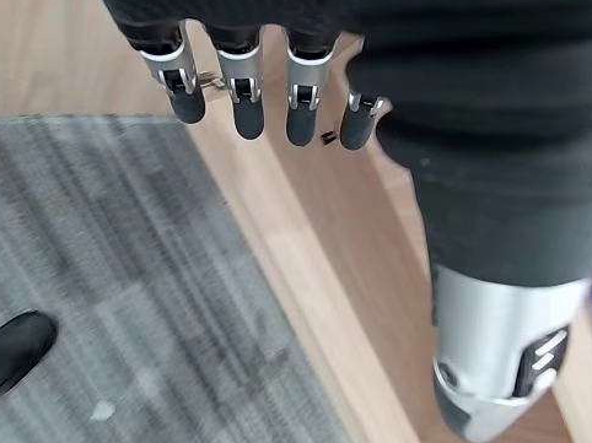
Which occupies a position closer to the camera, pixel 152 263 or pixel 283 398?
pixel 152 263

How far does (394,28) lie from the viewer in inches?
2.46

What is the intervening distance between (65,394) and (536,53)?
2.032ft

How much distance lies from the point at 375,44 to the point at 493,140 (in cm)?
2.5

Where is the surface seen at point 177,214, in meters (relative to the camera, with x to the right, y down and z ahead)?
(-0.202, -0.013, 0.640)

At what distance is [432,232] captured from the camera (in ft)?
0.260

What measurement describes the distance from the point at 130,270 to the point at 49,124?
9.61 inches

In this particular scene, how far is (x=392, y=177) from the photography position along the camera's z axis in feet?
2.752

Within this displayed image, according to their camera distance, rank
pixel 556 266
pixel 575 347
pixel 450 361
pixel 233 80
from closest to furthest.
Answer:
pixel 556 266, pixel 450 361, pixel 233 80, pixel 575 347

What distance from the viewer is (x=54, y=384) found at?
0.494 m

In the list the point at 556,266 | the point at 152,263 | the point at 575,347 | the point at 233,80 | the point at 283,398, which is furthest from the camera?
the point at 283,398

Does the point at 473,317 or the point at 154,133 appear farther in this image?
the point at 154,133

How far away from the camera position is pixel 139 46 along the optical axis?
120 mm

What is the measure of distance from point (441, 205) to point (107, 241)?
1.917ft

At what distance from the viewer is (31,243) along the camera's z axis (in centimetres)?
50.7

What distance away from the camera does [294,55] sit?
0.144m

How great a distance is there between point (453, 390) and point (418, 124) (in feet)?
0.206

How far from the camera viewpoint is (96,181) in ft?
1.878

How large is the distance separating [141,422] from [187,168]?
40.9 centimetres

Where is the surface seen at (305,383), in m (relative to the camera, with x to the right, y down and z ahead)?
(0.017, 0.312, 0.732)

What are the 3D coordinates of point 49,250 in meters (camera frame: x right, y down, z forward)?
(-0.345, 0.041, 0.519)

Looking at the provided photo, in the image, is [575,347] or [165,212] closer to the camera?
[575,347]

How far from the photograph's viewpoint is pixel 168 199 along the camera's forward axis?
2.086ft
